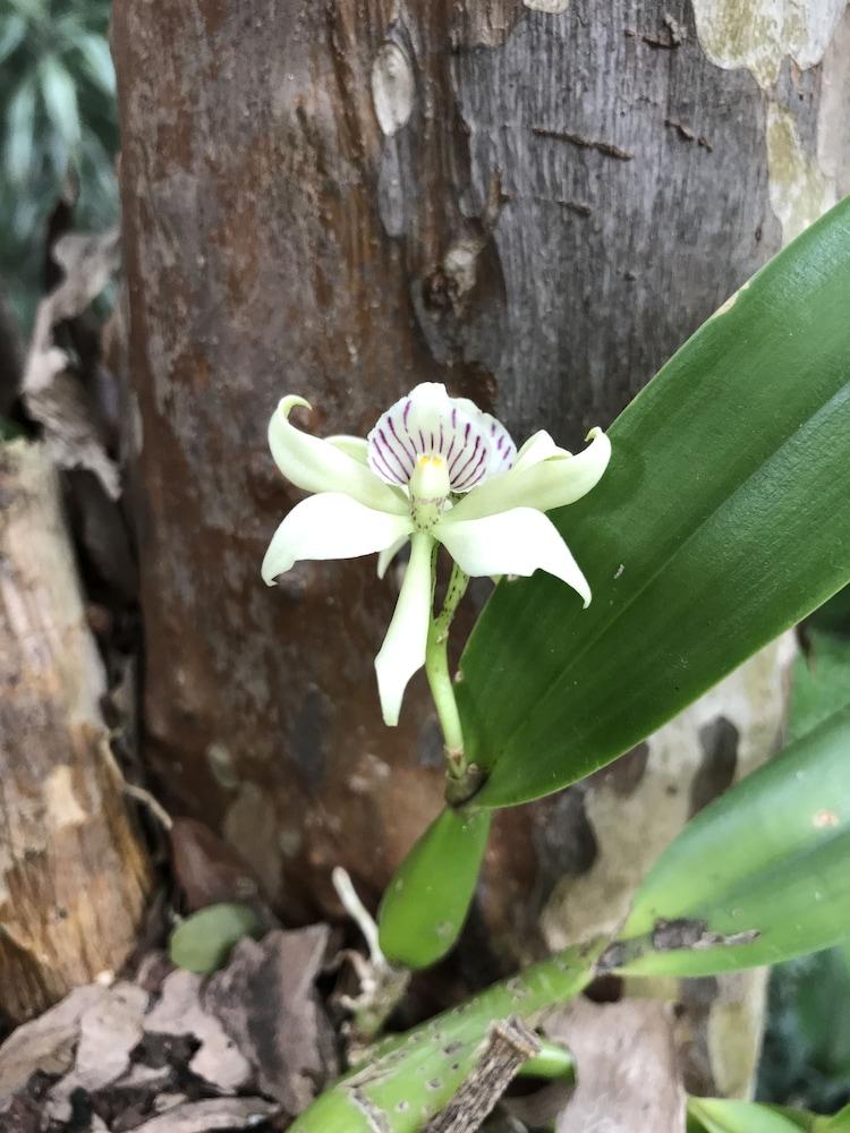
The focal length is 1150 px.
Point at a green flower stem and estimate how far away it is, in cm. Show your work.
Position in the image: (445, 688)
Endpoints: (434, 550), (457, 801)
Size in pixels = √((457 - 434)² + (801 - 550)²) = 252 px
Physical size ≈ 3.9 cm
Distance from the camera = focal length × physical size / size in pixels = 1150 × 3.9 / 252 = 17.8 cm
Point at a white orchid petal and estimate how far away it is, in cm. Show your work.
Position in the image: (407, 630)
Endpoints: (387, 723), (427, 535)
Size in pixels = √((427 - 387)² + (723 - 535)²) = 192 px
Physical size ≈ 2.8 cm
Distance from the camera = focal length × physical size / size in pixels = 1150 × 2.8 / 192 = 16.8 cm
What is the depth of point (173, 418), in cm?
22.6
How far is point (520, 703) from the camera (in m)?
0.185
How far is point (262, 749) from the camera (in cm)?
24.6
